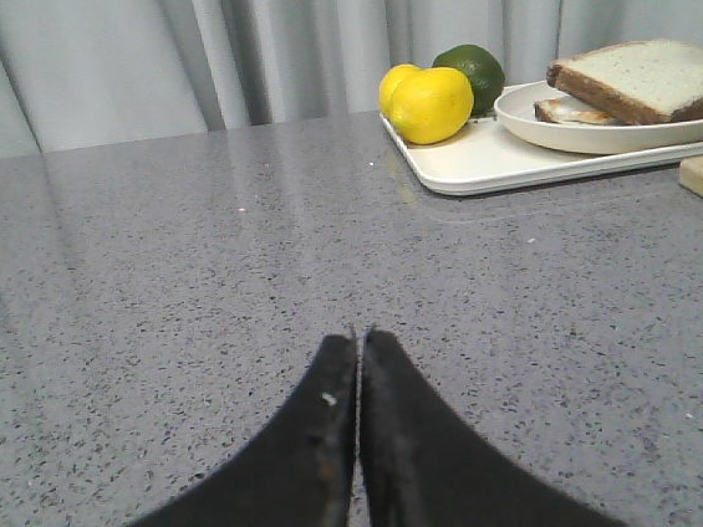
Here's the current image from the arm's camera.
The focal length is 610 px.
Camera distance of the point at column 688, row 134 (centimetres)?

Around 41.0 centimetres.

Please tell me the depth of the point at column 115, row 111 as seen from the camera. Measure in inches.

Maybe 26.5 inches.

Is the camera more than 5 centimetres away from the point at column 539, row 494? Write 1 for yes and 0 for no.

1

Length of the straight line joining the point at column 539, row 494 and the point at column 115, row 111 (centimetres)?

I get 69.6 centimetres.

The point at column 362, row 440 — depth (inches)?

Close to 4.2 inches.

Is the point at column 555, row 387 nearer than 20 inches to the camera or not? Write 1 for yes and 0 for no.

1

